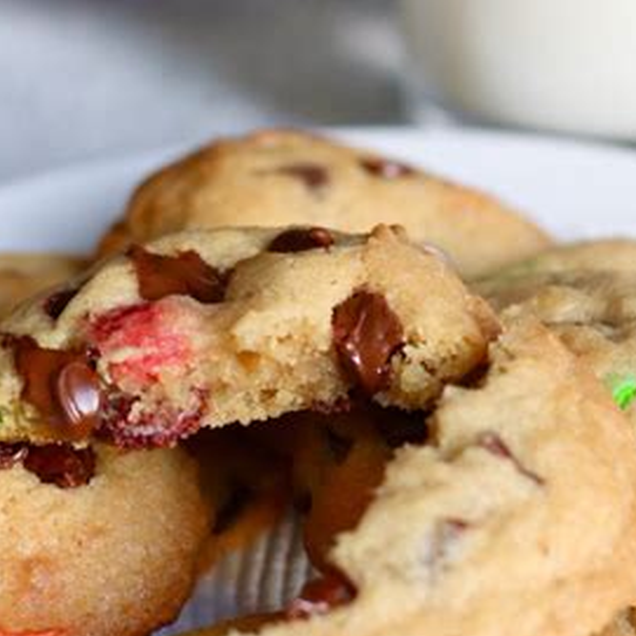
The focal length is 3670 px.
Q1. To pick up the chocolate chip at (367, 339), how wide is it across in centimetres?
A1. 0.8 centimeters

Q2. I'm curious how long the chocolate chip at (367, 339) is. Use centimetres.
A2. 1.3 centimeters

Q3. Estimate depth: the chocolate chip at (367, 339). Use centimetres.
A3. 43.5 centimeters

